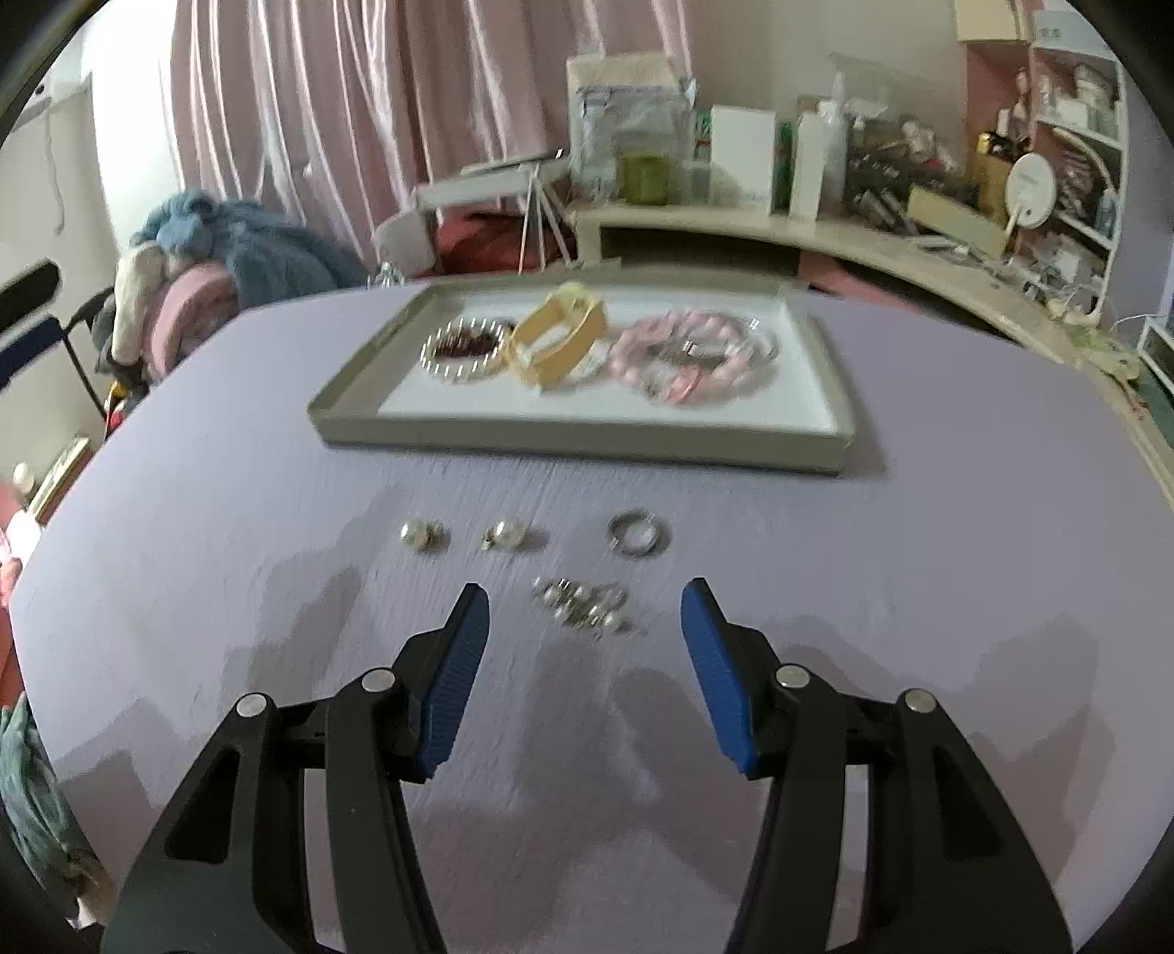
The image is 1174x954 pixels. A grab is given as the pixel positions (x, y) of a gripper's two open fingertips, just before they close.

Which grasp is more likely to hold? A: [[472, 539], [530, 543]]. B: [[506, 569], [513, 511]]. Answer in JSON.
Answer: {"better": "B", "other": "slips"}

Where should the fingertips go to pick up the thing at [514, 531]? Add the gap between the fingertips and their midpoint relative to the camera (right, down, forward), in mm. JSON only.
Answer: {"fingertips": [[501, 514], [509, 569]], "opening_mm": 30, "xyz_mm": [-34, 27, 190]}

